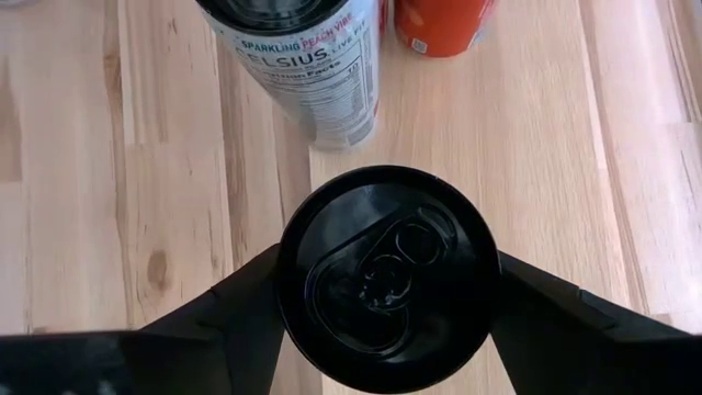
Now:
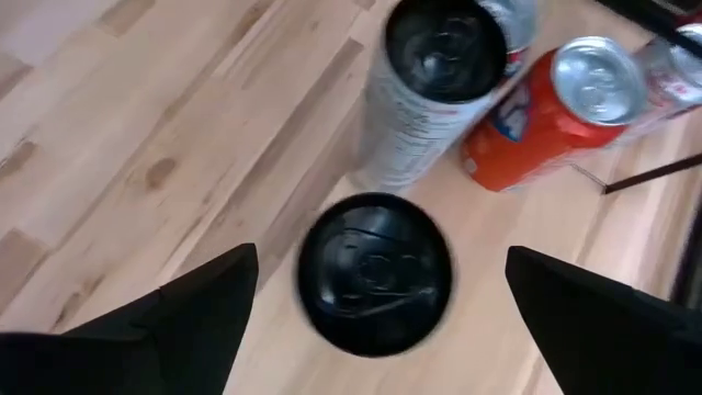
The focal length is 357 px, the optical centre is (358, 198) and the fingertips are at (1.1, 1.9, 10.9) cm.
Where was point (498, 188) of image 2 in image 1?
[463, 46]
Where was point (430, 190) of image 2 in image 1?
[398, 99]
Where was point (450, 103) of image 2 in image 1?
[328, 17]
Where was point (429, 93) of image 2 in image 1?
[301, 21]
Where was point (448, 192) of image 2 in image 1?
[415, 88]
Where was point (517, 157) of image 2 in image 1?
[458, 4]
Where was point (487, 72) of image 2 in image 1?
out of view
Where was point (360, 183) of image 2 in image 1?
[328, 147]
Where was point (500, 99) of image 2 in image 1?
out of view
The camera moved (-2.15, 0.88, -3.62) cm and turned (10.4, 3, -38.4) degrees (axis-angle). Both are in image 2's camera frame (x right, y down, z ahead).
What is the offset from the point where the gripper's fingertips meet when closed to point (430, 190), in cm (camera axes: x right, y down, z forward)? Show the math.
In image 1: (398, 99)
Lens distortion: small
With the camera's turn undone = (398, 99) rotated by (-10.4, -3, 38.4) degrees = (410, 200)
Parallax in x = 410 - 430 = -20 px
Pixels from centre = 410 - 358 = 52 px
Depth = (focal length * move right - pixels from centre * move ahead) / parallax = (357 * (-2.15) - 52 * (-3.62)) / (-20) = (-767.55 - (-188.24)) / (-20) = -579.31 / (-20) = 29.0 cm
Right of the camera = (x - centre x) * depth / focal length = (430 - 358) * 29.0 / 357 = 5.8 cm
Down from the camera = (y - centre y) * depth / focal length = (190 - 198) * 29.0 / 357 = -0.6 cm
Offset = (right, down, depth) - fingertips = (5.8, -0.6, 29.0) - (1.1, 1.9, 10.9) = (4.7, -2.5, 18.1) cm
Between the fingers? no
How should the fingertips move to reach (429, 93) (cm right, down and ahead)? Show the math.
In image 1: (301, 21)
Lens distortion: small
With the camera's turn undone = (301, 21) rotated by (-10.4, -3, 38.4) degrees = (382, 88)
Parallax in x = 382 - 429 = -47 px
Pixels from centre = 382 - 358 = 24 px
Depth = (focal length * move right - pixels from centre * move ahead) / parallax = (357 * (-2.15) - 24 * (-3.62)) / (-47) = (-767.55 - (-86.88)) / (-47) = -680.67 / (-47) = 14.5 cm
Right of the camera = (x - centre x) * depth / focal length = (429 - 358) * 14.5 / 357 = 2.9 cm
Down from the camera = (y - centre y) * depth / focal length = (93 - 198) * 14.5 / 357 = -4.3 cm
Offset = (right, down, depth) - fingertips = (2.9, -4.3, 14.5) - (1.1, 1.9, 10.9) = (1.8, -6.2, 3.6) cm
Between the fingers? no
